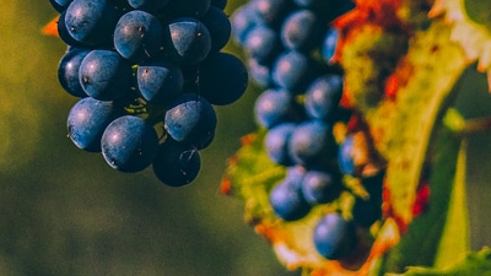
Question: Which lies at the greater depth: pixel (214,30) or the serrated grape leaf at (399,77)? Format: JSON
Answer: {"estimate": "serrated grape leaf at (399,77)"}

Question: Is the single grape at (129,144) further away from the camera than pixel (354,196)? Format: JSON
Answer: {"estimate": false}

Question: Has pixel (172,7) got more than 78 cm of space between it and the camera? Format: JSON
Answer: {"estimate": false}

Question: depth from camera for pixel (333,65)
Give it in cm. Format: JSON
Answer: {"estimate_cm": 46.9}

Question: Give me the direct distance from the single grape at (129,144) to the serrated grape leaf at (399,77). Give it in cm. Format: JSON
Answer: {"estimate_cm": 11.9}

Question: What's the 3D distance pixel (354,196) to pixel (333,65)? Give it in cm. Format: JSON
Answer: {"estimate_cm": 4.0}

